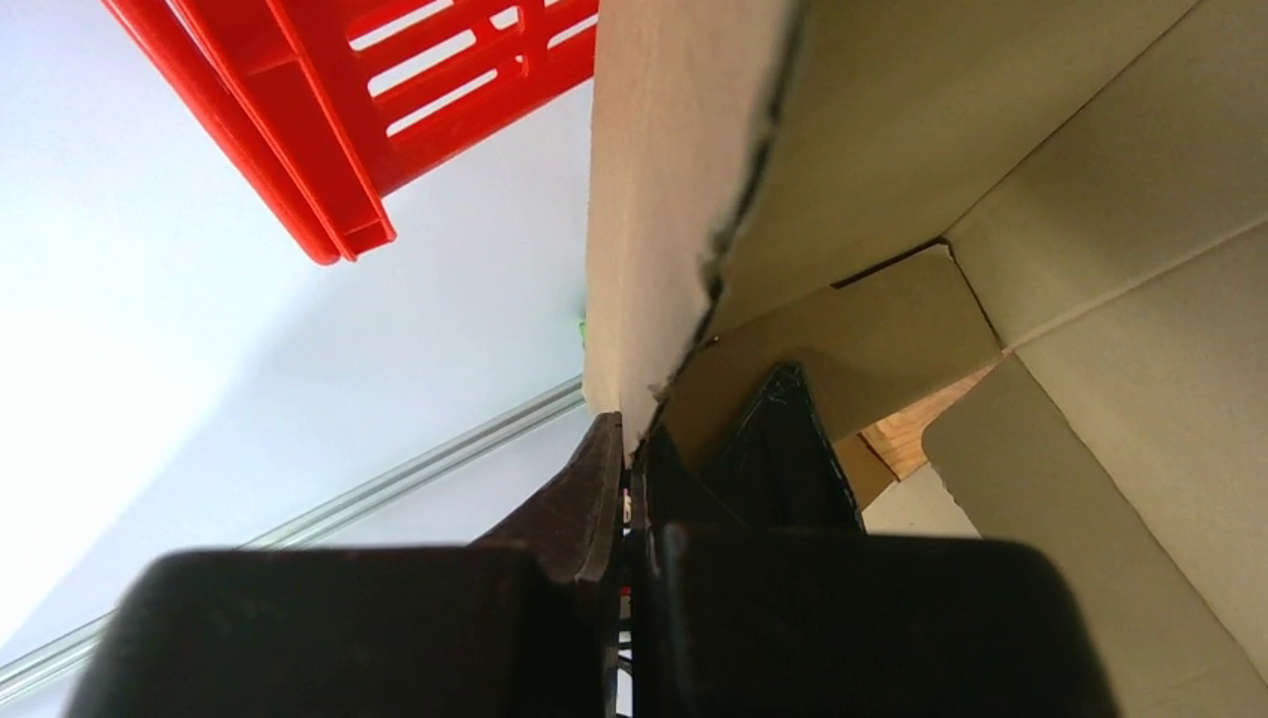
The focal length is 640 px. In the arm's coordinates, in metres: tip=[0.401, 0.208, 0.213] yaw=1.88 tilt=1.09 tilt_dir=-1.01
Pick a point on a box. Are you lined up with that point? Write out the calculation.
Box: at (1036, 243)
Going straight down, the gripper lands at: (1167, 141)
Error right in the picture ~ -0.007 m
Error up in the picture ~ -0.051 m
Picture right, in the arm's axes = (cos(yaw), sin(yaw)) = (cos(1.88), sin(1.88)) = (-0.304, 0.953)
Picture up, in the arm's axes = (-sin(yaw), cos(yaw)) = (-0.953, -0.304)
Move = error right * picture right + error up * picture up = -0.007 * (-0.304, 0.953) + (-0.051) * (-0.953, -0.304) = (0.051, 0.009) m
Goal = tip + move = (0.401, 0.208) + (0.051, 0.009) = (0.452, 0.217) m
Distance to move = sqrt(0.051**2 + 0.009**2) = 0.052 m
Lined up (within 0.02 m)? 0.052 >= 0.02, so no
